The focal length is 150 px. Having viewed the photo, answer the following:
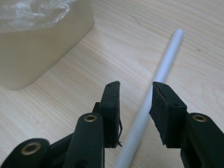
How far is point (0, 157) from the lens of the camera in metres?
0.142

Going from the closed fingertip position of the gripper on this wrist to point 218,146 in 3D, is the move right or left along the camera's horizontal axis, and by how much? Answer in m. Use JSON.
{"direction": "right", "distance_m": 0.021}

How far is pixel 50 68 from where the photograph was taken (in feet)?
0.593

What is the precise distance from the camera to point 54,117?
0.509 ft

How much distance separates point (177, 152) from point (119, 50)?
126 mm

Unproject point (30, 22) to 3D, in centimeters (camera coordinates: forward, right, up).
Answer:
(11.1, -5.7, 4.3)

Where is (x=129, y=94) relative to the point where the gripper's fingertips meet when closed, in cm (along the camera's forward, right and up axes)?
(4.9, 0.1, -0.4)

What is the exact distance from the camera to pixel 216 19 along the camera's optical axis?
0.661 ft

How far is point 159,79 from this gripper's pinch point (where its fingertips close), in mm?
62

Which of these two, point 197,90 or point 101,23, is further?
point 101,23

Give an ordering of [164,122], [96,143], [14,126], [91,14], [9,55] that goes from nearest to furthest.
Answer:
[96,143]
[164,122]
[9,55]
[14,126]
[91,14]

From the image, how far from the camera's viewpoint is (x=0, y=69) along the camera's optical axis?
0.136 meters

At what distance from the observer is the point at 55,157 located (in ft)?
0.204

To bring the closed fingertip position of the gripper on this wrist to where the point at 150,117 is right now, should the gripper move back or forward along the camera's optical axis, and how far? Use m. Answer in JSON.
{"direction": "forward", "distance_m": 0.037}

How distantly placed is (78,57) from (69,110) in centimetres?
6.4

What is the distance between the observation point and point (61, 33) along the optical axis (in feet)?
0.528

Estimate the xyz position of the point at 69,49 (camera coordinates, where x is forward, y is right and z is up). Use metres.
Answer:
(0.188, -0.051, 0.042)

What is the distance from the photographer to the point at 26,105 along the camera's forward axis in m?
0.163

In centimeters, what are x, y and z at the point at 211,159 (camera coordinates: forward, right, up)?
(4.6, 3.2, -2.4)

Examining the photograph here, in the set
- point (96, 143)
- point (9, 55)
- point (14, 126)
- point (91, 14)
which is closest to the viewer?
point (96, 143)

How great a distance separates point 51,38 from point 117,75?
3.02 inches

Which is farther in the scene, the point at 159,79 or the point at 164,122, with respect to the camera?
the point at 159,79

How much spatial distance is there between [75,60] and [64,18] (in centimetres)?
4.8

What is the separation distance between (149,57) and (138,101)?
5.7 cm

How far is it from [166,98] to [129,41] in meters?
0.130

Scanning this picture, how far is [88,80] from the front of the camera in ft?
0.559
